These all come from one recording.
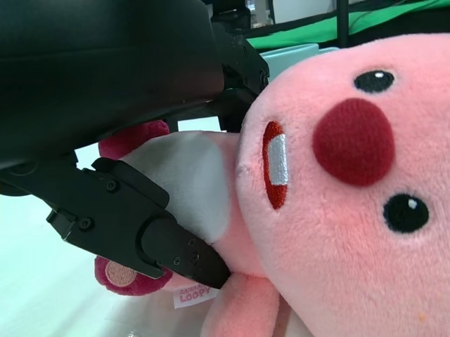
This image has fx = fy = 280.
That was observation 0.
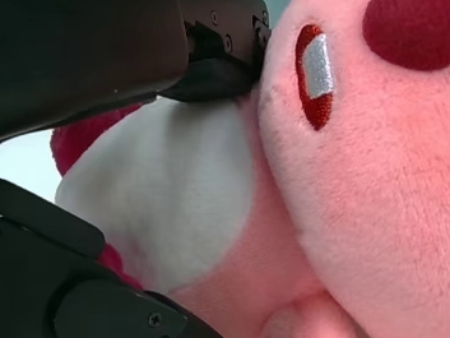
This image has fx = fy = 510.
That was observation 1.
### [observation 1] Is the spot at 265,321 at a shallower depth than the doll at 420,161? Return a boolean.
False

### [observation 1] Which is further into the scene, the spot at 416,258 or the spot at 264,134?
The spot at 264,134.

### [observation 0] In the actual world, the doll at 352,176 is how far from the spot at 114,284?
9.0 cm.

